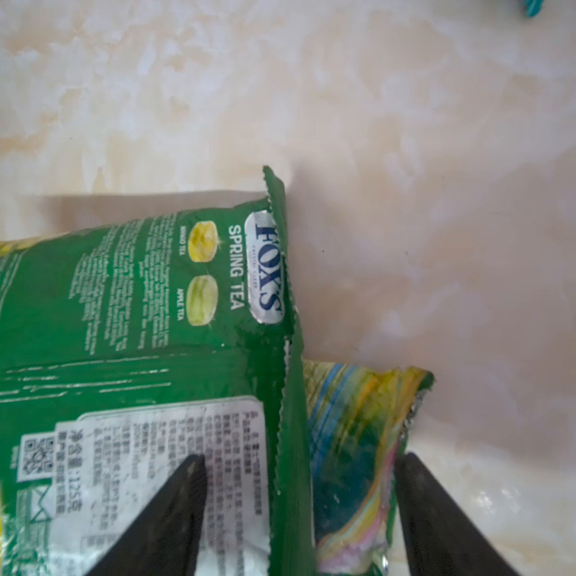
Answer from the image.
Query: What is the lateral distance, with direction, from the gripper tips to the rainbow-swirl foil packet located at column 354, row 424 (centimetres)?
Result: 2.0 right
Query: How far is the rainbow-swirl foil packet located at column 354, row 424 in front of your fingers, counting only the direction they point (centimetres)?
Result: 1.7
